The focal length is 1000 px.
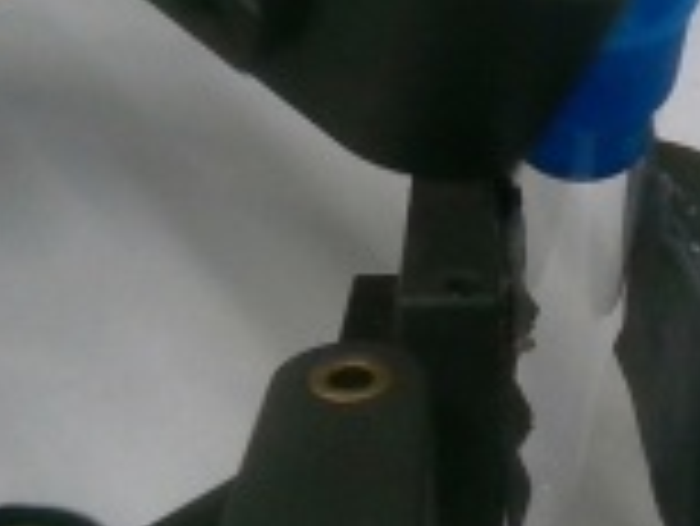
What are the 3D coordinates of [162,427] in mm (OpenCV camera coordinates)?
(-40, 36, 229)

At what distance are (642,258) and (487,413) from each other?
2.3 cm

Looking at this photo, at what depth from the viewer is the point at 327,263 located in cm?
25.2

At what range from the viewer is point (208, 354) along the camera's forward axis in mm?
239

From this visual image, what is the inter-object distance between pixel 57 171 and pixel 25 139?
16 millimetres

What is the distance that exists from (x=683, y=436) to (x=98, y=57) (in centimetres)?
25.7

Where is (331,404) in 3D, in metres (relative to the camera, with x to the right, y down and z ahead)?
(-0.001, 0.010, 0.070)

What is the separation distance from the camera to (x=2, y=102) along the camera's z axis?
0.29m

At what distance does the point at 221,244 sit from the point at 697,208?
0.605 feet

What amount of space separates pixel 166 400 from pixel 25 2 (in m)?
0.15

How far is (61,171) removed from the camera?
277mm

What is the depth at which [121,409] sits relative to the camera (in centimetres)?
23.3

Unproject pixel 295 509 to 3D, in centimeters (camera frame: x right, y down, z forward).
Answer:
(-0.3, 1.4, 6.0)

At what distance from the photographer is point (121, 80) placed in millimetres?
296

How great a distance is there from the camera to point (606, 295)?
93 mm

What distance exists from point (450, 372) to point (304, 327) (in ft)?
0.55

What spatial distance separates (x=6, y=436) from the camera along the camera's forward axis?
0.23 m

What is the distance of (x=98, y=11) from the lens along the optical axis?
0.32 m
